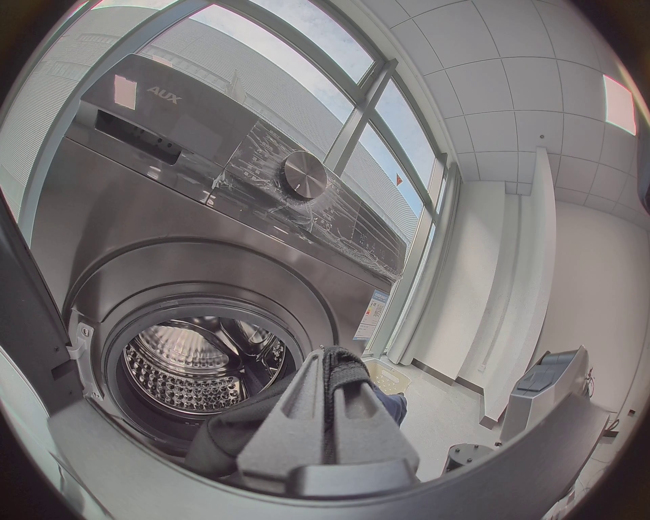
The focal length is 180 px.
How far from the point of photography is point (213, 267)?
0.17 meters

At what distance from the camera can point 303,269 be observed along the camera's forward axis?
23.0cm

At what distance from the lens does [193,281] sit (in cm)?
16.6

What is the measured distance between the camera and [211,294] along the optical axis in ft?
0.59

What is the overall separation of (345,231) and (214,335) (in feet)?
1.56

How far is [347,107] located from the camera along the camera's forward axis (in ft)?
3.63

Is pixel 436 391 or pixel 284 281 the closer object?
pixel 284 281

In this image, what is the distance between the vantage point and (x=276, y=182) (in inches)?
7.10

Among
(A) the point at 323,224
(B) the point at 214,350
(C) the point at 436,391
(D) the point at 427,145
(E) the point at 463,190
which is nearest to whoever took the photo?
(A) the point at 323,224

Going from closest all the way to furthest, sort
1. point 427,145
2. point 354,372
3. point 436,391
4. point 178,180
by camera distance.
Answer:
point 354,372 → point 178,180 → point 436,391 → point 427,145

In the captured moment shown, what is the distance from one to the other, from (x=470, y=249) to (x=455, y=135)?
1511 mm

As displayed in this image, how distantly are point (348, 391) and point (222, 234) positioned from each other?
17.5cm

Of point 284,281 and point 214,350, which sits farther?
point 214,350

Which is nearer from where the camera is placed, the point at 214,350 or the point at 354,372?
the point at 354,372

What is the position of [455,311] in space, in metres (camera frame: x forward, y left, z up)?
(1.836, -1.628, -0.651)

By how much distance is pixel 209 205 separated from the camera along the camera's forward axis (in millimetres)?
151

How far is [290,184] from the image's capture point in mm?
179

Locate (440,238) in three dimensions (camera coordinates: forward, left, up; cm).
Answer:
(202.7, -150.1, 27.7)

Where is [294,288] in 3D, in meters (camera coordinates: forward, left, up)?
(0.242, 0.042, -0.040)

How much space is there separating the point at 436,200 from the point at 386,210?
3.556ft

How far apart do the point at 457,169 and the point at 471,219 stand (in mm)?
831

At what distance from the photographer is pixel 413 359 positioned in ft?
6.51

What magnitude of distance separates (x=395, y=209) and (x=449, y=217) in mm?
1038
